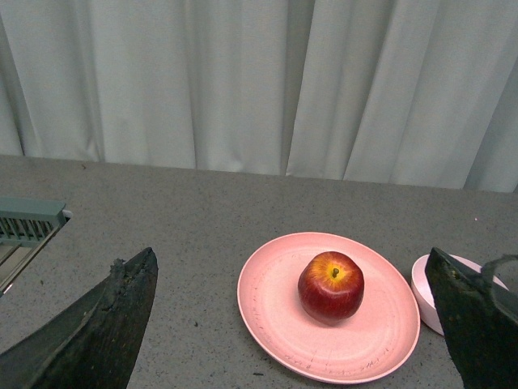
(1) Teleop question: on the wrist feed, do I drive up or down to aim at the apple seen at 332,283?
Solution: Down
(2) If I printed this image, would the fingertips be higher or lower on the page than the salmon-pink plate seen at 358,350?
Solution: Higher
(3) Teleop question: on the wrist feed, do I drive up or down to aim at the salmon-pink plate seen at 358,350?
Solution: Down
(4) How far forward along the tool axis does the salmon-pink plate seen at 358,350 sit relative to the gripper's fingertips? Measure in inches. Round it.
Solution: Around 6 in
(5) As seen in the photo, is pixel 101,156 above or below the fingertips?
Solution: Above
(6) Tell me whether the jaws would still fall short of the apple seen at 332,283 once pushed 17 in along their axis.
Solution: No
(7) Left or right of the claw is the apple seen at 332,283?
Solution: Right
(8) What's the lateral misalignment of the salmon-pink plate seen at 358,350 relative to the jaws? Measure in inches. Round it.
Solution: Right by 4 in
